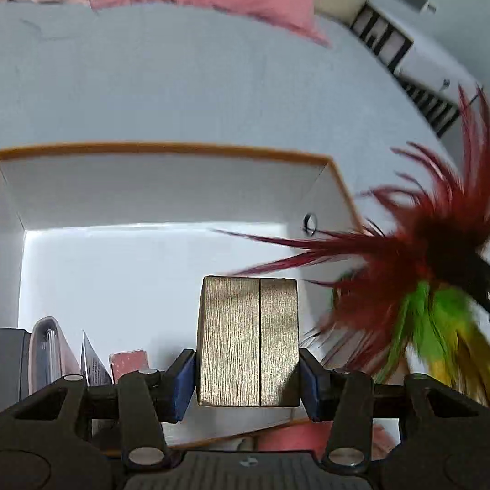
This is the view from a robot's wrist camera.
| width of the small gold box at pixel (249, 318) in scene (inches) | 1.6 |
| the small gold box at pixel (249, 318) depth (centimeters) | 13.7 |
